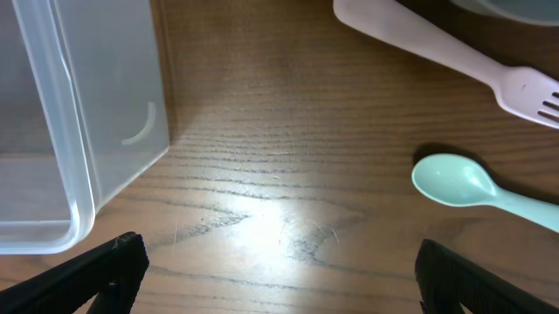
Measured in the wrist cam image, the pink fork @ (445, 57)'s vertical distance from the end effector's aim line is six centimetres up.
Moving straight along its axis, the tool tip reaches the level of the pink fork @ (445, 57) after ten centimetres.
The gripper's remaining advance to be level with the teal spoon @ (472, 185) is nine centimetres.
To line the gripper up with the pink fork @ (445, 57), it needs to move ten centimetres right.
The lateral correction needed for the teal spoon @ (472, 185) is to the right.
